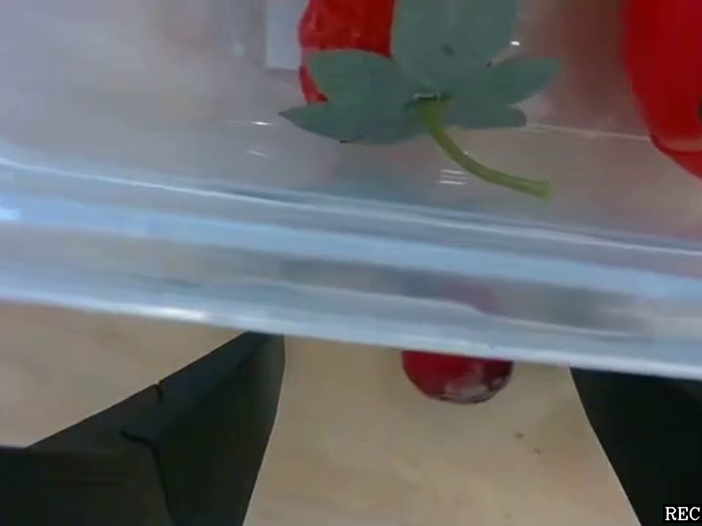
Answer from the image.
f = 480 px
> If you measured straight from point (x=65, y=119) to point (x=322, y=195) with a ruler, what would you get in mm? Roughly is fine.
I'd say 57 millimetres.
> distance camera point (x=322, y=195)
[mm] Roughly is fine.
Estimated at 108 millimetres.
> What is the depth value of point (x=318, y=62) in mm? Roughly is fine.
It's roughly 75 millimetres from the lens.
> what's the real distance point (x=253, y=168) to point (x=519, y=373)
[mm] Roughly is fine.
Somewhere around 77 millimetres.
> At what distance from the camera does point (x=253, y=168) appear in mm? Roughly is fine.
I'd estimate 107 millimetres.
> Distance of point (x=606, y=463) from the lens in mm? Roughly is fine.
Roughly 113 millimetres.
